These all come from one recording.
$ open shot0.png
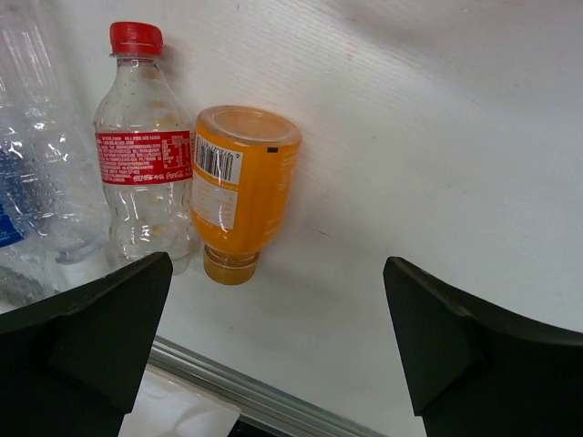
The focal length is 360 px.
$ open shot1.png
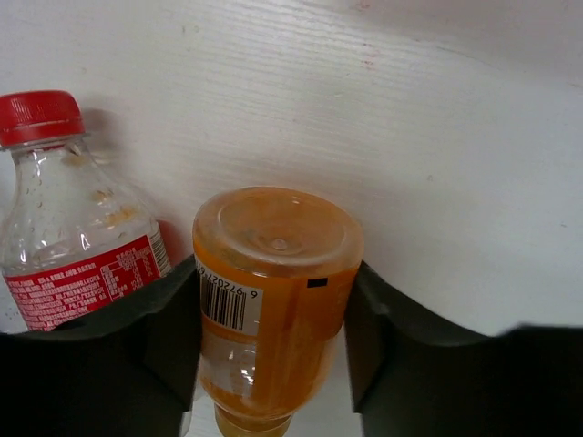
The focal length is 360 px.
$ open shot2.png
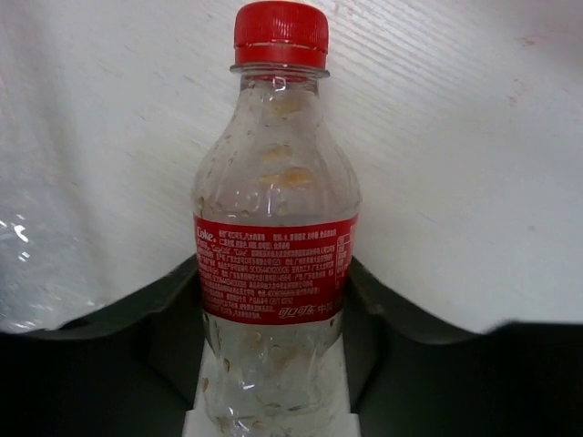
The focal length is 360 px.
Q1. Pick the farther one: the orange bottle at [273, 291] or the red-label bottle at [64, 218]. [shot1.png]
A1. red-label bottle

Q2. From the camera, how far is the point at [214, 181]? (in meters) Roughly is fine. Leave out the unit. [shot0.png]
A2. 0.20

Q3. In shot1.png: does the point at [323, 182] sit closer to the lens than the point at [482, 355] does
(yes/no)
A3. No.

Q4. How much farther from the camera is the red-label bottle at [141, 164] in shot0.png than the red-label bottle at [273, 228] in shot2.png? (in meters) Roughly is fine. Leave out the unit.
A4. 0.11

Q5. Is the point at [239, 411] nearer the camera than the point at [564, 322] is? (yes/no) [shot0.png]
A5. No.

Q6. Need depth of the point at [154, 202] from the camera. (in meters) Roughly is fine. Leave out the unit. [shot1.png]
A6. 0.18

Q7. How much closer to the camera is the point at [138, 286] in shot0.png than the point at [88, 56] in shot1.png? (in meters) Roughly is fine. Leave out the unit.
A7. 0.04

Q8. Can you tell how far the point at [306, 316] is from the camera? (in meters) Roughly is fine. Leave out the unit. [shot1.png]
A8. 0.12

